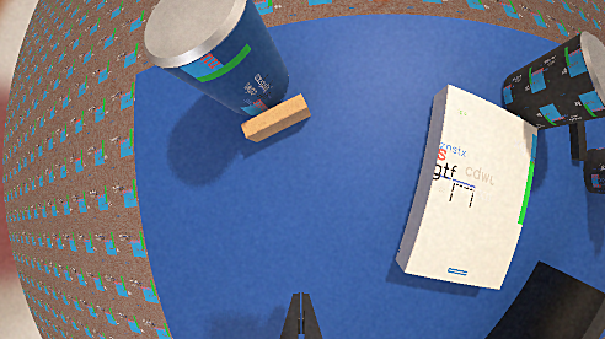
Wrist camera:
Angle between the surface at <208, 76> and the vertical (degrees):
0 degrees
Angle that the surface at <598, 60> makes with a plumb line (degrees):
89 degrees
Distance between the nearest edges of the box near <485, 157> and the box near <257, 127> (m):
0.106 m
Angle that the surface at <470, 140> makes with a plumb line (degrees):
90 degrees
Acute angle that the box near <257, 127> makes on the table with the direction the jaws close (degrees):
24 degrees
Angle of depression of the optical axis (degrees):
82 degrees
